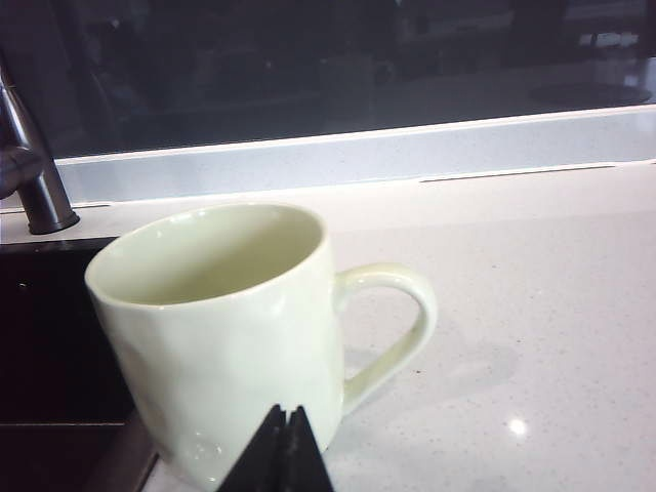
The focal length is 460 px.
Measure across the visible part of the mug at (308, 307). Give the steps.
Actual size: about 10.6 cm
Opposite edges: (126, 381), (407, 268)
Apparent size = sqrt((407 - 126)^2 + (381 - 268)^2) = 303 px
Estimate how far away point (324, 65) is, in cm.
47.5
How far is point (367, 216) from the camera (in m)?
0.429
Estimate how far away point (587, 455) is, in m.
0.180
